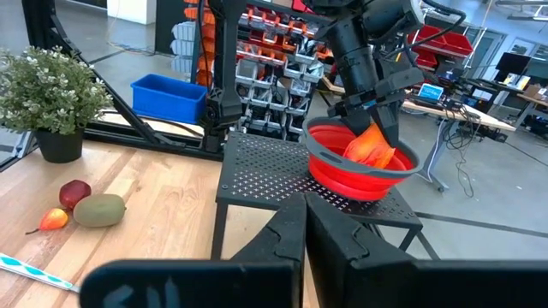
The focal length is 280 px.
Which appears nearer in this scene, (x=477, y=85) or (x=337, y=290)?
(x=337, y=290)

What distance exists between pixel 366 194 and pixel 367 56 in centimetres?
20.8

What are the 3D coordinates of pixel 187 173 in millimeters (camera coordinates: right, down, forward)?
(-204, 42, 640)

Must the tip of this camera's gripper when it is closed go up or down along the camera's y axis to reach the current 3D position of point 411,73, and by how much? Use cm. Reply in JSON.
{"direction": "up", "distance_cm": 12.6}

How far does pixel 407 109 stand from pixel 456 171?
1679mm

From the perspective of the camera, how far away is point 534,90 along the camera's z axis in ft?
17.04

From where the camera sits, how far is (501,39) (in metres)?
4.81

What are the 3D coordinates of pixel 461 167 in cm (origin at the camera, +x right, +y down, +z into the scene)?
(244.9, 15.7, 360.3)

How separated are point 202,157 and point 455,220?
254.8cm

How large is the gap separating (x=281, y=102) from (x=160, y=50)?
314.3cm

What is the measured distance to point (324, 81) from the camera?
94.44 inches

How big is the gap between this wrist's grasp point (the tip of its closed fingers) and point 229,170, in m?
0.34

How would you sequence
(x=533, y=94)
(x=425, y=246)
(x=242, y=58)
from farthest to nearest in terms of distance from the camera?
(x=533, y=94) → (x=242, y=58) → (x=425, y=246)

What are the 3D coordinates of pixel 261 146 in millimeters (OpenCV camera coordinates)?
(-28, -17, 534)

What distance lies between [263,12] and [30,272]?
2280 mm

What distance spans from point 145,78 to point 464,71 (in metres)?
5.18

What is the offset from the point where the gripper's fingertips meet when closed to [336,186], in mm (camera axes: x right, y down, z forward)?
(82, 28, 311)

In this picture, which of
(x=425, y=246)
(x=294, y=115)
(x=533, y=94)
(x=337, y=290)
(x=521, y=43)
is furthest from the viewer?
(x=533, y=94)

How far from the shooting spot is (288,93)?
2.48 m

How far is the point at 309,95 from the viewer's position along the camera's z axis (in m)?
2.44

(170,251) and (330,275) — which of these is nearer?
(330,275)

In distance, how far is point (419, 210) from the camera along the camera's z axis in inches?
95.20

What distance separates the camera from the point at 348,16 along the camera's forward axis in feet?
1.37

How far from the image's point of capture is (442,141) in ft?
9.27

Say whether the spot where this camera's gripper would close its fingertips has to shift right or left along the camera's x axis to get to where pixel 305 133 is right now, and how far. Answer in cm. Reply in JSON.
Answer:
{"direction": "right", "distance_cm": 3.4}

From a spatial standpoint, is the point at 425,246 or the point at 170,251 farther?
the point at 425,246

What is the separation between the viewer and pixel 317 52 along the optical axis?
91.43 inches
